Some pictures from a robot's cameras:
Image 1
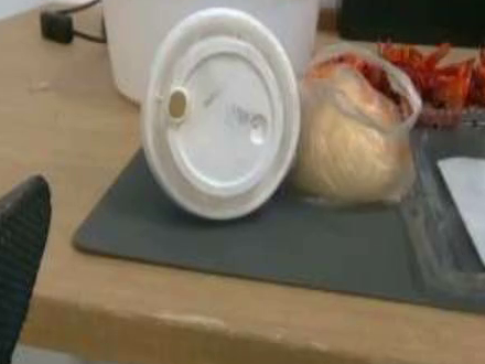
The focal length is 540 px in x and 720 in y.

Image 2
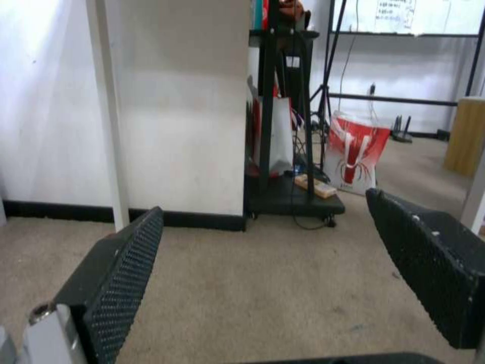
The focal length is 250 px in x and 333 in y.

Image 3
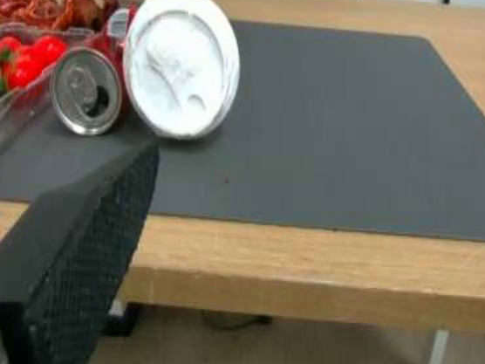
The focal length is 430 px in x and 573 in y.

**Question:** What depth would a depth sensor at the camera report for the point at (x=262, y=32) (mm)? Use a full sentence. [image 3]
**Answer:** The distance from the camera to the point at (x=262, y=32) is 577 millimeters.

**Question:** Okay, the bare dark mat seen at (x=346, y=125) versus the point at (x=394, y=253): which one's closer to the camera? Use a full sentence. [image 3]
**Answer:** Comparing the bare dark mat seen at (x=346, y=125) and the point at (x=394, y=253), the smaller distance from the camera belongs to the point at (x=394, y=253).

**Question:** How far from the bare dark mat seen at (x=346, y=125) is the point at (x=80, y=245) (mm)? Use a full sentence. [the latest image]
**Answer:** The 3D distance between the point at (x=80, y=245) and the bare dark mat seen at (x=346, y=125) comes to 312 millimeters.

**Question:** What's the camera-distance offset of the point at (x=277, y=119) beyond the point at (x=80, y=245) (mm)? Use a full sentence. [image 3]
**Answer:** Seen from the camera, the point at (x=277, y=119) lies further off than the point at (x=80, y=245) by about 290 millimeters.

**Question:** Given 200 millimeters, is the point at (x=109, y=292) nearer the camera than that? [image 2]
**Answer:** Yes.

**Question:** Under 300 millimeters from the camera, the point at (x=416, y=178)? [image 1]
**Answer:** No.

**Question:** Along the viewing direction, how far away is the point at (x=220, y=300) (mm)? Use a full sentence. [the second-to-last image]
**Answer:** Relative to the camera, the point at (x=220, y=300) sits at a depth of 674 millimeters.

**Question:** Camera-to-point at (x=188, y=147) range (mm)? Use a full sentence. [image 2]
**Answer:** Seen from the camera, the point at (x=188, y=147) lies at a depth of 883 millimeters.

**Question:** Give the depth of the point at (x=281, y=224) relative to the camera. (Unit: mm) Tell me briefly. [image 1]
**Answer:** The depth of the point at (x=281, y=224) is 310 millimeters.

